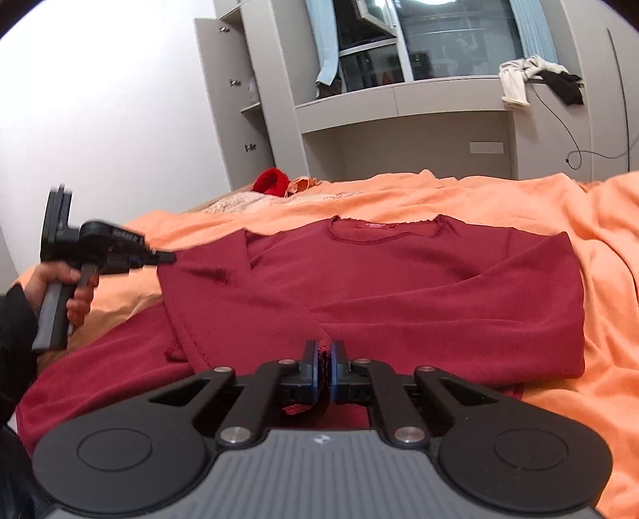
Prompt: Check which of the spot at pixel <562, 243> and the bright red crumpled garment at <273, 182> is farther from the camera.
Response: bright red crumpled garment at <273, 182>

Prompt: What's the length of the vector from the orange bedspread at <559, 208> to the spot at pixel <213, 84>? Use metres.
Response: 2.3

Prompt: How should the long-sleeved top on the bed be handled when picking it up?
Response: Pinch the soft fabric gently at an edge and lift slowly so it doesn't snag or bunch up.

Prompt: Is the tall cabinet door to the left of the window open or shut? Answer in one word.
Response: Open

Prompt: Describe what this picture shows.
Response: A dark red long-sleeved top lies on an orange-covered bed, with a black gripper in the foreground, a hand holding a similar black device on the left, and a window and cabinets behind.

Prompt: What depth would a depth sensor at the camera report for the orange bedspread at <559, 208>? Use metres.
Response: 0.3

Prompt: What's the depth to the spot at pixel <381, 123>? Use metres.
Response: 2.1

